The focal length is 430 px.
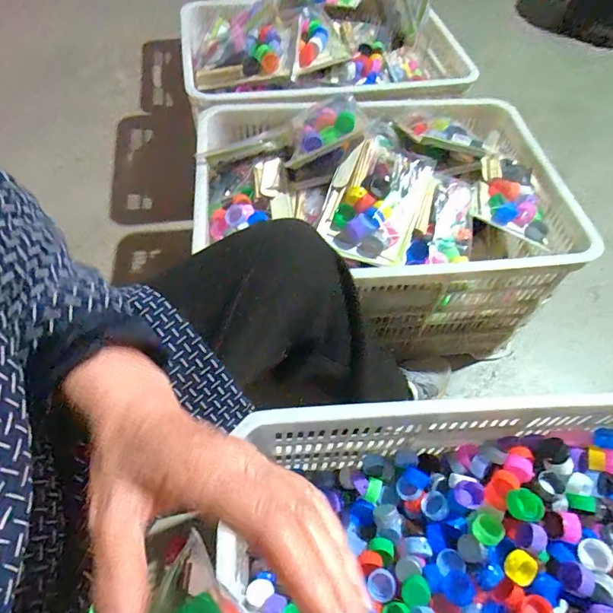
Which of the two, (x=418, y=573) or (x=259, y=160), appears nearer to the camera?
(x=418, y=573)

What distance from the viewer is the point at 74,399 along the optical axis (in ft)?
0.772

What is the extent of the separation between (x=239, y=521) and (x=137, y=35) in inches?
66.27

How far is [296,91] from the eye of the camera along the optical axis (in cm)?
80.5

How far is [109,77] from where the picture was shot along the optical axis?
4.576 feet

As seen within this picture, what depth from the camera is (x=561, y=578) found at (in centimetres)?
48.3

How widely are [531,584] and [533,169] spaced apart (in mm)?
618

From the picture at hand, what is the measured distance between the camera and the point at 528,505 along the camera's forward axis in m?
0.502

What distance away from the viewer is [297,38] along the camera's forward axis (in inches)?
33.33

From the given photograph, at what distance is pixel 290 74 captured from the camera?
83.2 centimetres

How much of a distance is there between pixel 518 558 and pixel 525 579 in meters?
0.028

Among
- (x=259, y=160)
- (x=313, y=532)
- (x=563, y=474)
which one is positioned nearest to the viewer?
(x=313, y=532)

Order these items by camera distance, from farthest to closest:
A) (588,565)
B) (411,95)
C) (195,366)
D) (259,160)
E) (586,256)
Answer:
(411,95), (259,160), (586,256), (588,565), (195,366)

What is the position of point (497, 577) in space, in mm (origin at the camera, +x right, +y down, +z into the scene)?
(214, 304, 480)

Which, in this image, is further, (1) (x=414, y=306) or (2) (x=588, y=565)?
(1) (x=414, y=306)

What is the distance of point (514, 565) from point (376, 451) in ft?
0.645

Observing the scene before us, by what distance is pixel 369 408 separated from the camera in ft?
1.565

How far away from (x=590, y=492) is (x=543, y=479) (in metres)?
0.056

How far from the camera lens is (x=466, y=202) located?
0.676m

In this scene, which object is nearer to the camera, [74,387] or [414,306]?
[74,387]

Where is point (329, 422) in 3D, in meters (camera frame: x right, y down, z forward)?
(0.026, 0.129, 0.476)

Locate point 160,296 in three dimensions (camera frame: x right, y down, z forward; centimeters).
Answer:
(-13.7, -0.9, 40.3)
